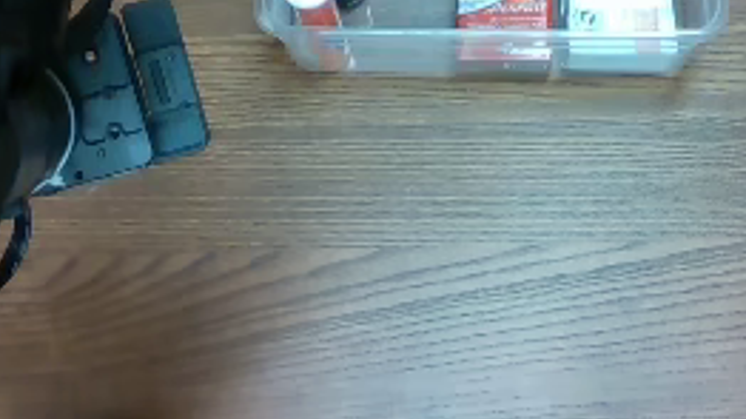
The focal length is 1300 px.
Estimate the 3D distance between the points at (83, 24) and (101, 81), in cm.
2.4
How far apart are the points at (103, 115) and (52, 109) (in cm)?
5.0
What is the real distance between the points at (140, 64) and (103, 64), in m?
0.023
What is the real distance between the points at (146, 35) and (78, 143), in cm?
5.6
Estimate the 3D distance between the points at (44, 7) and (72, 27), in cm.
9.6
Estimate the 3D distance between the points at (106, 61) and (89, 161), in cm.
4.0
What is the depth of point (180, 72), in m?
0.543
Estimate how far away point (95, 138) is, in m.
0.520
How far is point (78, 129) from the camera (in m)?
0.512
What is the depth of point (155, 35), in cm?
54.7
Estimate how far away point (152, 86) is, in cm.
54.2
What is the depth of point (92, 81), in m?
0.519
